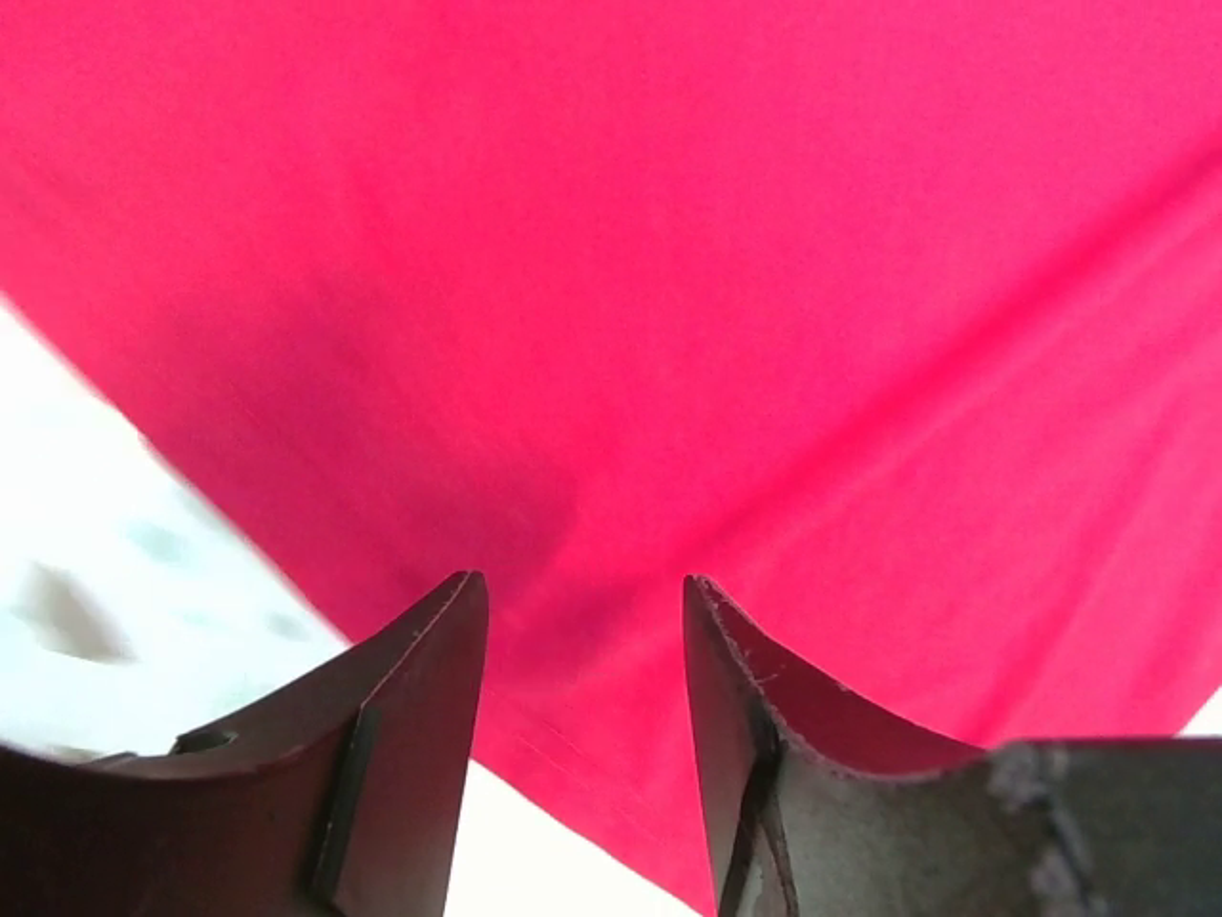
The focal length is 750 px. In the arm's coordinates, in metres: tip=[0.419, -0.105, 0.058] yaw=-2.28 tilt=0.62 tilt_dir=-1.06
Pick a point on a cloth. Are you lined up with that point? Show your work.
Cloth: at (816, 306)
Where the gripper would land if lowered straight down: (544, 511)
Error right in the picture ≈ 0.076 m
Error up in the picture ≈ 0.052 m
Picture right, in the arm's axes = (cos(yaw), sin(yaw)) = (cos(-2.28), sin(-2.28)) = (-0.651, -0.759)
Picture up, in the arm's axes = (-sin(yaw), cos(yaw)) = (0.759, -0.651)
Move = error right × picture right + error up × picture up = 0.076 × (-0.651, -0.759) + 0.052 × (0.759, -0.651) = (-0.010, -0.092) m
Target = tip + move = (0.419, -0.105) + (-0.010, -0.092) = (0.409, -0.197) m
Distance to move = √((-0.010)² + (-0.092)²) = 0.093 m
Lined up (within 0.02 m)? 0.093 ≥ 0.02, so no
